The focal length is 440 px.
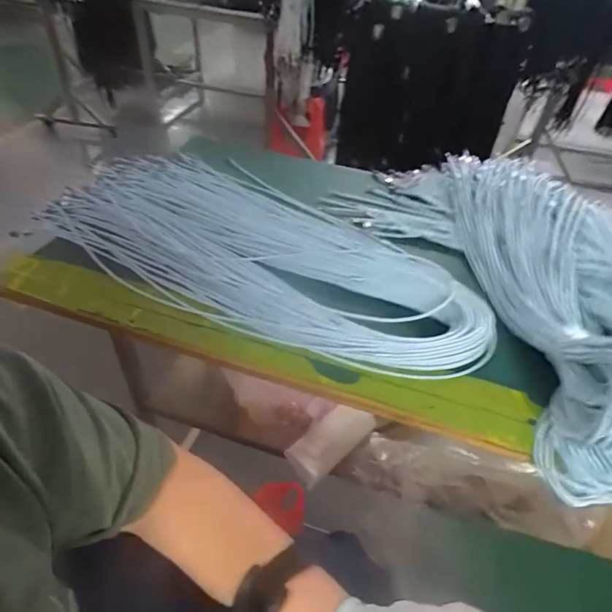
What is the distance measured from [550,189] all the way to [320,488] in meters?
0.69

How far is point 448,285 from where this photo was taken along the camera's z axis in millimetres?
643

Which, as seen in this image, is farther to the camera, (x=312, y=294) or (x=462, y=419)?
(x=312, y=294)

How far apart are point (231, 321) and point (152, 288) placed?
0.449 feet

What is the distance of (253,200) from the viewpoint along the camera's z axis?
79.4 centimetres

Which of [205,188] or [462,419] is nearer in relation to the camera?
[462,419]

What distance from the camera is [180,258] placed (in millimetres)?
635

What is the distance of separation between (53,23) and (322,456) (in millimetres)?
2541

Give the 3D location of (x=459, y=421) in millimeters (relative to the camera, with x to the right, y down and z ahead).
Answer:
(178, 134, 508)

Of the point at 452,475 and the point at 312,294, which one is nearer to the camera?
the point at 312,294

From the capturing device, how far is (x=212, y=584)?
1.219 feet

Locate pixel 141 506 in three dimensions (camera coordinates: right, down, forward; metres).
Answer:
(-0.136, 0.166, 0.361)

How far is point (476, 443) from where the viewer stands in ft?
1.61

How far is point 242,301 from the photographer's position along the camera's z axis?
59.2 cm

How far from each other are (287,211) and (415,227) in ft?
0.76

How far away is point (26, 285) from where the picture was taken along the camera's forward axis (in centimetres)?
60.6

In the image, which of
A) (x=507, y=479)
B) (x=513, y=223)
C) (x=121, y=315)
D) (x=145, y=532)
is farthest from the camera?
(x=507, y=479)

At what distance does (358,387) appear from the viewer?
20.73 inches

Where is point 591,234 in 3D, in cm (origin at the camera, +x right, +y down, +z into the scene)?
(44.0, -11.1, 67.0)

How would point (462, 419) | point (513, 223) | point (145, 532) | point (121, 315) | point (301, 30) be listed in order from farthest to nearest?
1. point (301, 30)
2. point (513, 223)
3. point (121, 315)
4. point (462, 419)
5. point (145, 532)

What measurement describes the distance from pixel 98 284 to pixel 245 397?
1.233ft

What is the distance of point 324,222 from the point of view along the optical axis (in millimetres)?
766

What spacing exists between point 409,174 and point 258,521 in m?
0.75
